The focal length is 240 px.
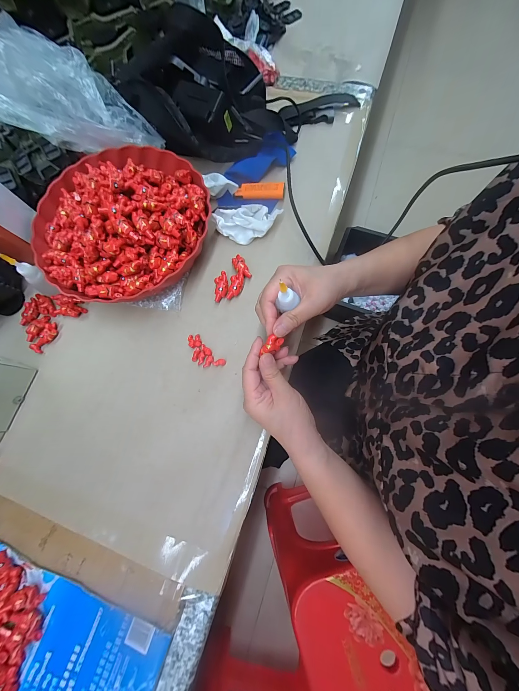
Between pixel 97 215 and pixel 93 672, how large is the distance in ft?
1.648

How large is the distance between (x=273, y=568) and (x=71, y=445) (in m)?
0.932

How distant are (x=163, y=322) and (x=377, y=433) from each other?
0.978 feet

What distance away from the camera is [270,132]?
0.391 m

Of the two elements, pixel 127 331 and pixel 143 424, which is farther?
pixel 127 331

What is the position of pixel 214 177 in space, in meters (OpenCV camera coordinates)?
(-0.070, -0.265, 0.385)

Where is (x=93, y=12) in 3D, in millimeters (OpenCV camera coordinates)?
(-299, -599, 440)

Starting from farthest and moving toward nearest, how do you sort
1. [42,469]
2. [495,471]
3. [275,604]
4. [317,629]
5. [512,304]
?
[275,604] > [317,629] > [42,469] > [512,304] > [495,471]

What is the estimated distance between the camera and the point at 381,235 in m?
1.008

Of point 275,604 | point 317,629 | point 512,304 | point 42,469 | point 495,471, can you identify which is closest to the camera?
point 495,471

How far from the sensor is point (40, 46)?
31.4cm

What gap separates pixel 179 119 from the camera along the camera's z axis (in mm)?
347

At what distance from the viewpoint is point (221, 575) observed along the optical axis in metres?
0.270

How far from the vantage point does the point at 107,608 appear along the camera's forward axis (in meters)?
0.264

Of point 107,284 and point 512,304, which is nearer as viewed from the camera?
point 512,304

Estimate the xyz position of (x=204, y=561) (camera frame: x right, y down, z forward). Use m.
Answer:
(-0.062, 0.243, 0.276)

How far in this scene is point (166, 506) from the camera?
28.6 cm

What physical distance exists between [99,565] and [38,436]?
0.172 m

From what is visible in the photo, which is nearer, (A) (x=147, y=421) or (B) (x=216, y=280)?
(A) (x=147, y=421)

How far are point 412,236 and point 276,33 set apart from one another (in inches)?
22.43

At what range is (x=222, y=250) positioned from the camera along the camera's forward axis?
371 millimetres

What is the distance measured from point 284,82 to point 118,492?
73.7 cm

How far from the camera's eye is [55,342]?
35.7 cm
